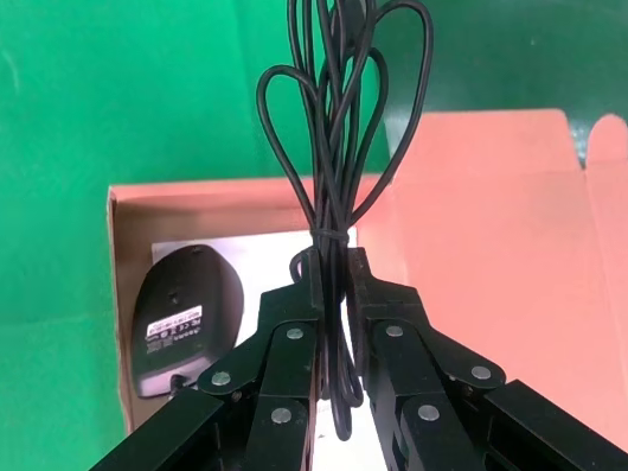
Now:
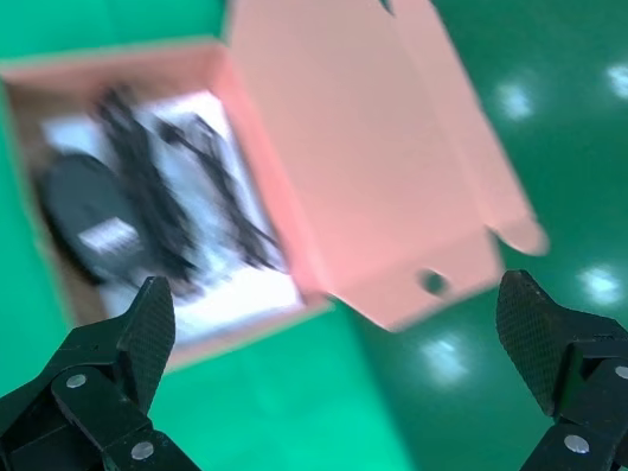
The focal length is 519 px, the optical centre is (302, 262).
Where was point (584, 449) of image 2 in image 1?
on the gripper
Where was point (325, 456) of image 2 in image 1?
out of view
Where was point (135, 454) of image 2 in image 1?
on the gripper
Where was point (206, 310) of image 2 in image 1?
out of view
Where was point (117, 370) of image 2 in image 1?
on the gripper
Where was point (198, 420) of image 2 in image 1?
out of view
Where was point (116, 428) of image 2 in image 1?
on the gripper
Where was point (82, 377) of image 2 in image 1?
on the gripper
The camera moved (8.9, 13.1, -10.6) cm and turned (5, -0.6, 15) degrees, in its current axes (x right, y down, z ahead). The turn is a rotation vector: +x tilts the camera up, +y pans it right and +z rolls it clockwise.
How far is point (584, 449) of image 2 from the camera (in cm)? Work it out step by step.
Match in image 1: it moves with the camera, so can't triangulate
Depth ≈ 7.8 cm
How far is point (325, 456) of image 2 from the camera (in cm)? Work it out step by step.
Match in image 1: out of view, so can't triangulate
Depth ≈ 42.6 cm
